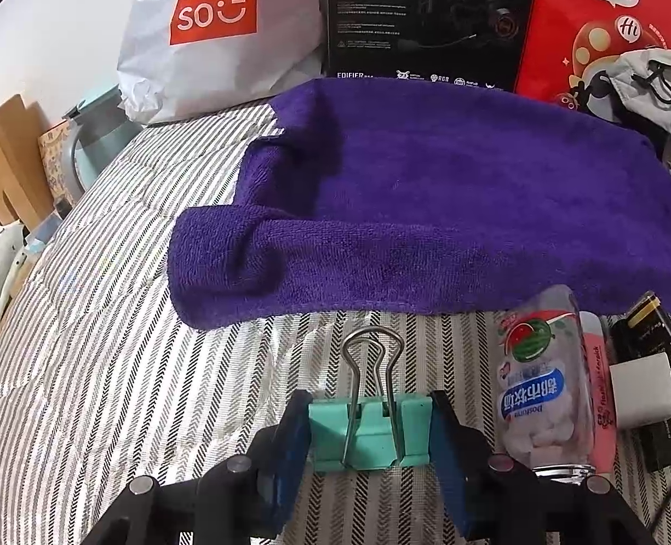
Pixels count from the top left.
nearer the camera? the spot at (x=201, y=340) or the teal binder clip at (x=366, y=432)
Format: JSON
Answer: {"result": "teal binder clip at (x=366, y=432)"}
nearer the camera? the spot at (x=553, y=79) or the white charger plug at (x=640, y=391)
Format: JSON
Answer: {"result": "white charger plug at (x=640, y=391)"}
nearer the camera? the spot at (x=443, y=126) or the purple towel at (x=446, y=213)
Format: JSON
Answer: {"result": "purple towel at (x=446, y=213)"}
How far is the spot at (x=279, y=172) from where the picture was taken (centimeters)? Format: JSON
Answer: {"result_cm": 17.0}
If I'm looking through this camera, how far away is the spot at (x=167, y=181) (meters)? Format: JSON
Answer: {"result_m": 0.244}
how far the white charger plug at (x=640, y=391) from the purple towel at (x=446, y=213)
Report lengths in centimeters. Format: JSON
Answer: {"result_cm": 13.7}
